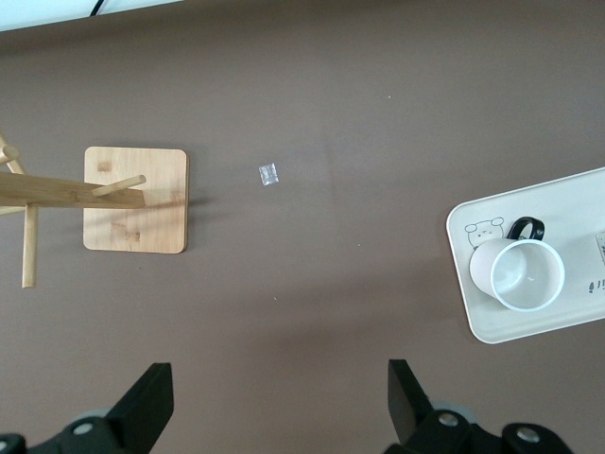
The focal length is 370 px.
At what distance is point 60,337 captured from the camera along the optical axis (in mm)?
585

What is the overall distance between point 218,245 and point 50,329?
309 mm

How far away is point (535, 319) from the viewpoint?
556 mm

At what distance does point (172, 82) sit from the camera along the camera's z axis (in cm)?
56.2

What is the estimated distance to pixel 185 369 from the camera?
57.9cm

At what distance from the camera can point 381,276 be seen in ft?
1.844

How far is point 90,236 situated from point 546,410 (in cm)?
75.8

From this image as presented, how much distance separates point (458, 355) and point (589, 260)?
245mm

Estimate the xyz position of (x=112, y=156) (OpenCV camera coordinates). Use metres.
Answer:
(-0.298, -0.115, 0.561)

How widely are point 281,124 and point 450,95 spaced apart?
258 mm

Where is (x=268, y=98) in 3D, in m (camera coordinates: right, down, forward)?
(-0.056, -0.202, 0.558)

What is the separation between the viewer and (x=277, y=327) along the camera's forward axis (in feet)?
1.874

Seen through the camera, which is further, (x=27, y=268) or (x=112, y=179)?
(x=112, y=179)

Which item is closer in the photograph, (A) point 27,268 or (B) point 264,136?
(A) point 27,268

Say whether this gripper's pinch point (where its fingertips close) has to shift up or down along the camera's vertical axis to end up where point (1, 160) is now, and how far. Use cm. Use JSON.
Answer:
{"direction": "up", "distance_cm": 10.8}

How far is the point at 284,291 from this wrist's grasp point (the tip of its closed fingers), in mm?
406

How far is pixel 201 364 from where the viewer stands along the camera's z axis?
22.75 inches

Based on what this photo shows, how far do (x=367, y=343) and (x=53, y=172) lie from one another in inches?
22.14

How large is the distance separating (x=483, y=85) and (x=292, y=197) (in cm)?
33.2

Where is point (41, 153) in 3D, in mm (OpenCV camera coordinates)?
(-418, -122, 574)

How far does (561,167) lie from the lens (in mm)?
545

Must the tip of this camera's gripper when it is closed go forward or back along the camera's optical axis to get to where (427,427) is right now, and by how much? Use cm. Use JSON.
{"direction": "back", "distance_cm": 6.3}

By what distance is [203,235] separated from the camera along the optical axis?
570 millimetres

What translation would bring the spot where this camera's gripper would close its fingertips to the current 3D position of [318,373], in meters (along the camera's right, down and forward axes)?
(0.030, 0.160, 0.407)
